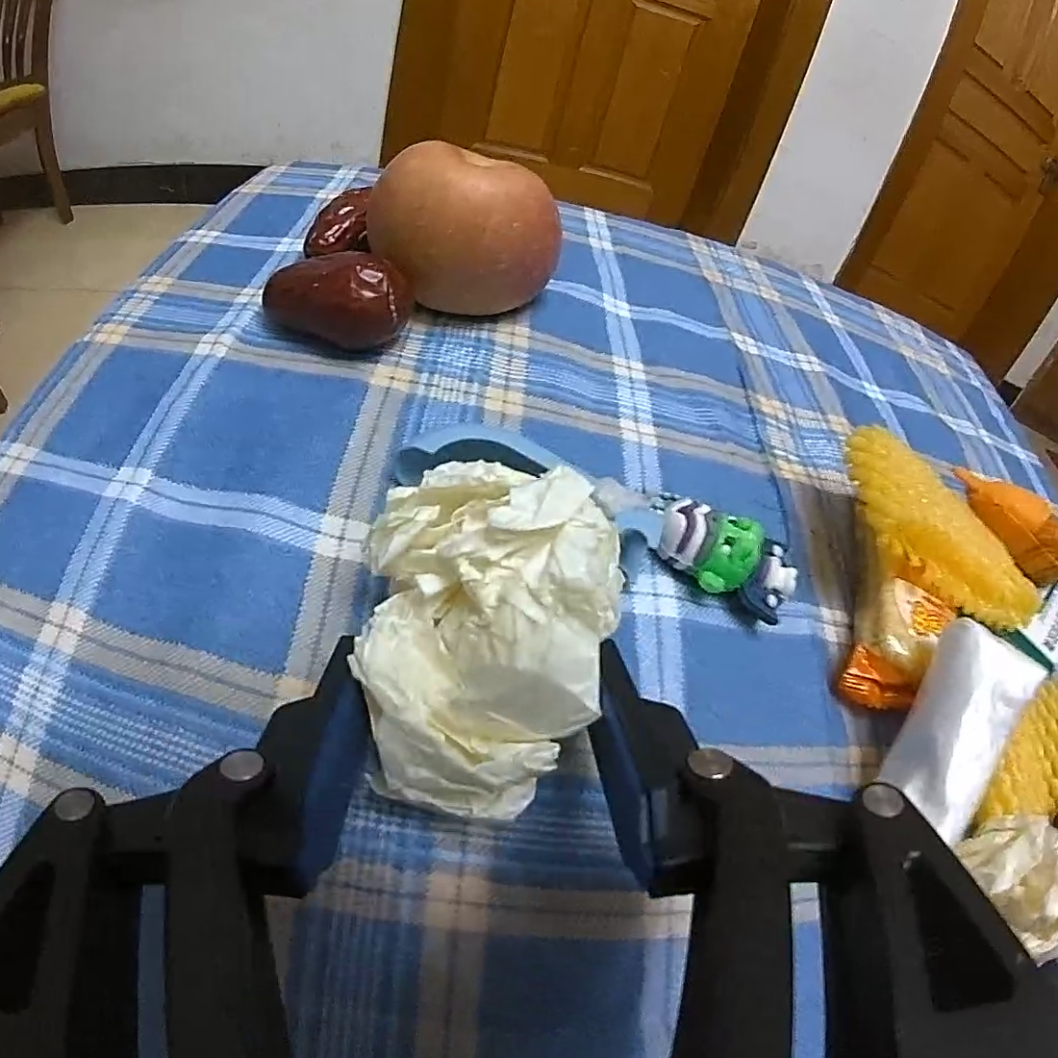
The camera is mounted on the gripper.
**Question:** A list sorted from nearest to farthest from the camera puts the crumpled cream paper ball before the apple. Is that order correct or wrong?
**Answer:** correct

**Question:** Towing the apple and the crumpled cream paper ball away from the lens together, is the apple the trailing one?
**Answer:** no

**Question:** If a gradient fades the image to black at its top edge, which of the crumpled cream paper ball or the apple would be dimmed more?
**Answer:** the apple

